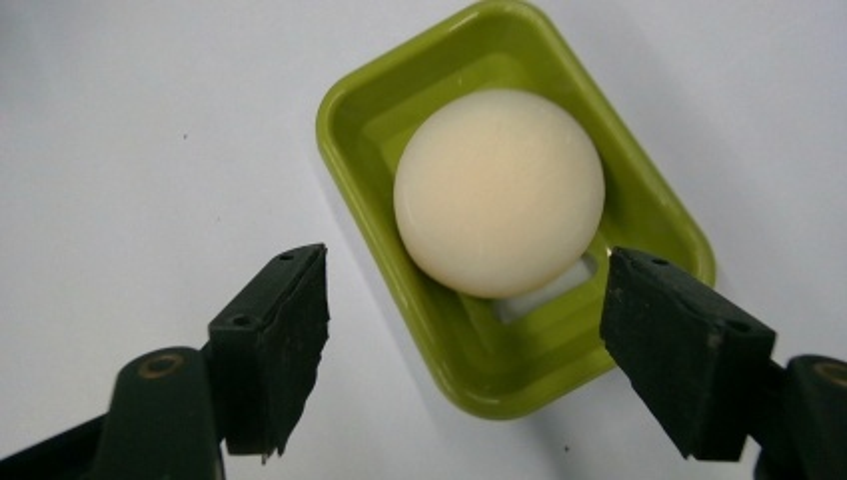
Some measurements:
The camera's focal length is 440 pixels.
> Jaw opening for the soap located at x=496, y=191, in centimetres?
7 cm.
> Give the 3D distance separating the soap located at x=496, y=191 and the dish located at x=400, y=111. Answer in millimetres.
63 mm.
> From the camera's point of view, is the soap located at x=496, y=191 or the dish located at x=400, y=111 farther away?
The dish.
